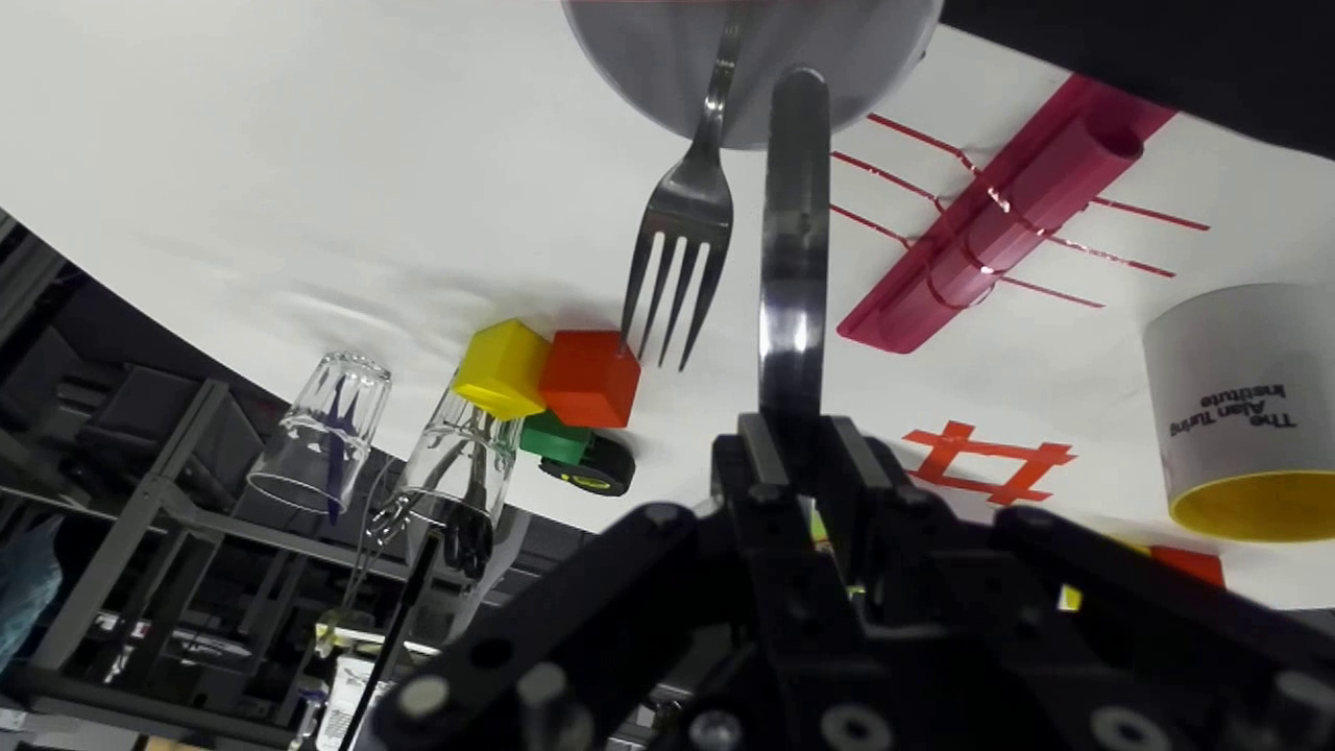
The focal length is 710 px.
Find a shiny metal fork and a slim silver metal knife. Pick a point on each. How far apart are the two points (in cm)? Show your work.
Shiny metal fork: at (688, 204), depth ~ 19.8 cm
Slim silver metal knife: at (796, 241), depth ~ 16.1 cm
Offset across the image ~ 2.8 cm
Depth offset = 19.8 - 16.1 = 3.7 cm
Distance = sqrt(offset across the image**2 + depth offset**2) = sqrt(2.8**2 + 3.7**2) = 4.6 cm
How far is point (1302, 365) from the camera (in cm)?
30.9
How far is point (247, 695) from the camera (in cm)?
422.0
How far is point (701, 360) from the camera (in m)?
0.489
